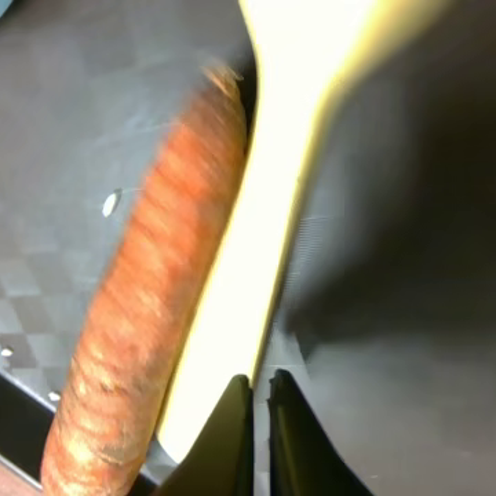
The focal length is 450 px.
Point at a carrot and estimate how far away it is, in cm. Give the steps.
Pixel: (143, 302)
Opposite edges: (107, 271), (196, 302)
Size in pixels = sqrt((196 - 107)**2 + (302 - 271)**2) = 94 px
Real size ~ 1.9 cm
Depth = focal length * real size / size in pixels = 450 * 1.9 / 94 = 9.1 cm
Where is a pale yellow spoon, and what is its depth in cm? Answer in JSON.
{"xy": [321, 40], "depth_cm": 7.9}
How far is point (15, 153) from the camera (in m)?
0.109
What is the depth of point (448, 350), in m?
0.098
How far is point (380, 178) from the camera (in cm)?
8.6
